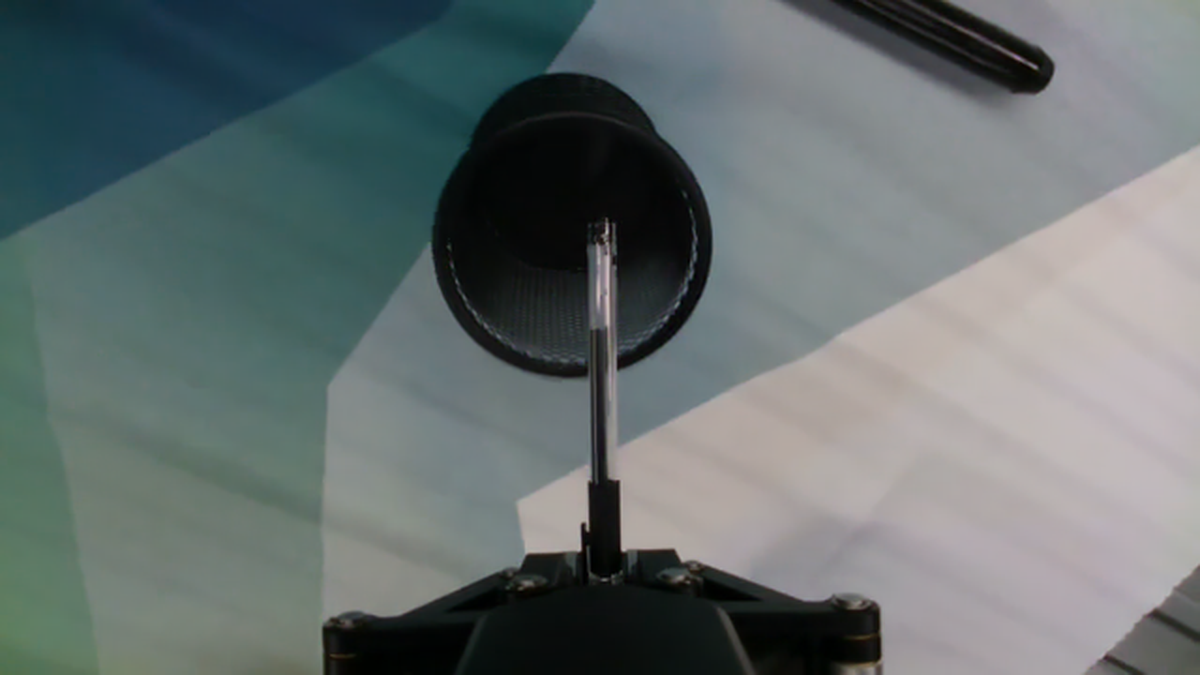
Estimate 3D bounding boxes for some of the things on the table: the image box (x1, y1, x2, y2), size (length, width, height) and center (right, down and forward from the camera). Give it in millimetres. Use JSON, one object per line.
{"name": "black mesh pen holder", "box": [431, 73, 711, 377], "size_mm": [88, 88, 98], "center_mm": [-12, -49, 317]}

